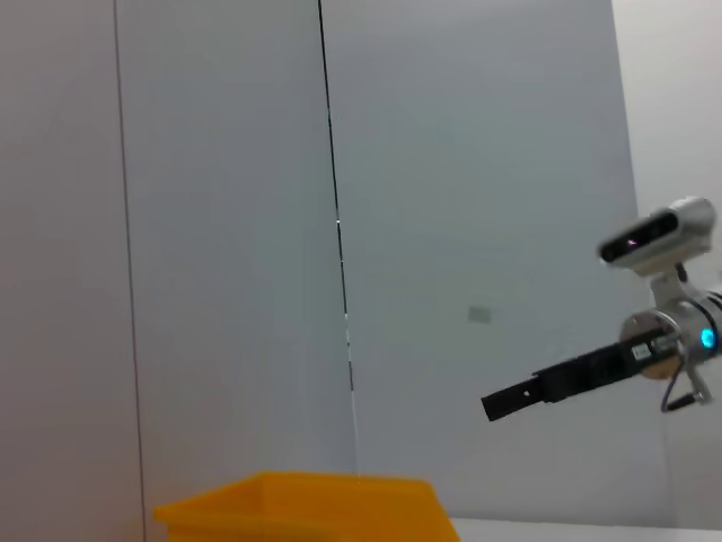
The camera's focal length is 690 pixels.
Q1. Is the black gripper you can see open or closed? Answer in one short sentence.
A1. It looks closed, though it is seen from the side.

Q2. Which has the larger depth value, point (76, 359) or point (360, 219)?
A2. point (360, 219)

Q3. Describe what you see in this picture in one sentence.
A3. A robot arm with a black gripper and a silver camera mounted on it reaches in from the right in front of pale grey panels, with the top of an orange-yellow open container at the bottom.

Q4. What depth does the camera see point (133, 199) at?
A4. 0.662m

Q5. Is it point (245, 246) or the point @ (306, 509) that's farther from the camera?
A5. point (245, 246)

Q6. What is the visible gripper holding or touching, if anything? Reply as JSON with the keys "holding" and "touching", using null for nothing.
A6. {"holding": null, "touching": null}

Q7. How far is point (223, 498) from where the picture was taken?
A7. 0.625m

